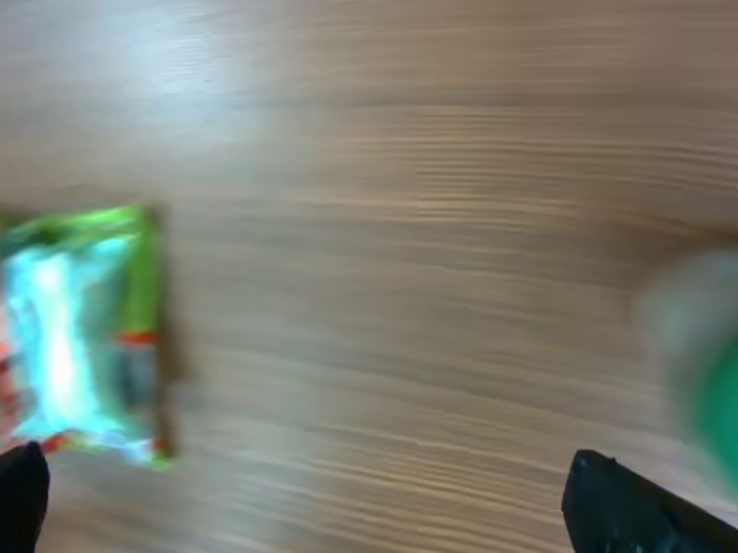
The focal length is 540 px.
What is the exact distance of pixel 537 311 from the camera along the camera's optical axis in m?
0.253

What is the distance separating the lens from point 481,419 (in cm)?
27.7

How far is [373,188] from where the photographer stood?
0.253 metres

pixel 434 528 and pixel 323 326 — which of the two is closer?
pixel 323 326

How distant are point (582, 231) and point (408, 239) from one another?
74 mm

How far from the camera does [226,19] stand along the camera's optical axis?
24.5 cm

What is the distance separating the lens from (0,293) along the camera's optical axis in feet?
0.904

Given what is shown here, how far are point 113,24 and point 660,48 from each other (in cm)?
24.5

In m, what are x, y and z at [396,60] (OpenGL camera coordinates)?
(0.011, 0.092, -0.233)

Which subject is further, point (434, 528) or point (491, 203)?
point (434, 528)

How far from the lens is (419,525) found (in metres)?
0.308

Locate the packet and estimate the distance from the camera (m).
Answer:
[52,339], 0.275 m

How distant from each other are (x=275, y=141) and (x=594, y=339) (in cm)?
17.2

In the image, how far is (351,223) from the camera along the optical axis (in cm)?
26.1

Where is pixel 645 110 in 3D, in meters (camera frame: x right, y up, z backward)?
(0.105, 0.063, -0.218)

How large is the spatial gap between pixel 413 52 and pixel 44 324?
23.4cm

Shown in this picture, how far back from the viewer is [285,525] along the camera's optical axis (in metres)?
0.336

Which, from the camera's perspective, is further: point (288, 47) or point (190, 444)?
point (190, 444)
